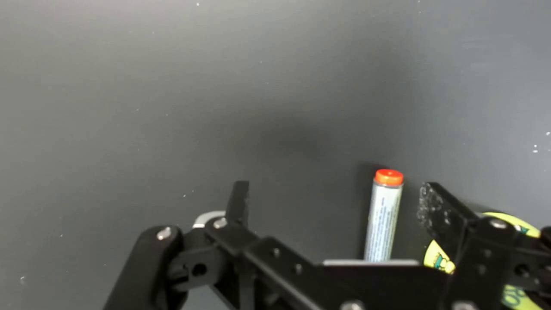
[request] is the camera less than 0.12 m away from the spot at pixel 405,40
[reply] no
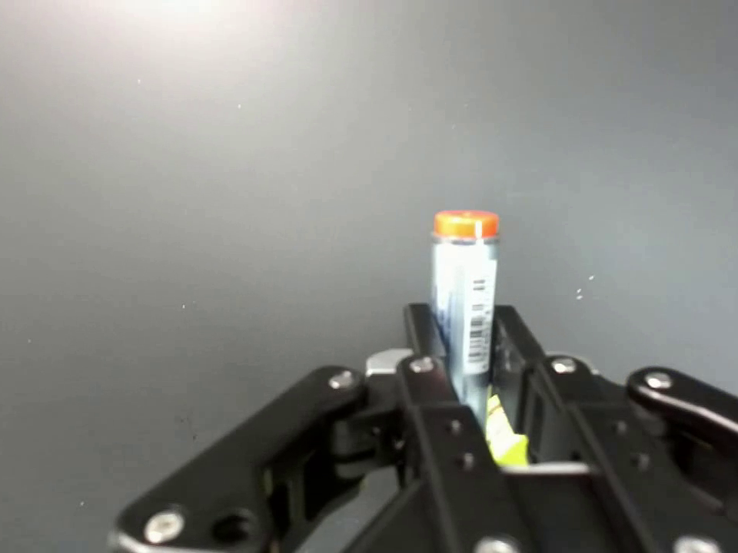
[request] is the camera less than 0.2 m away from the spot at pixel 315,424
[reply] yes
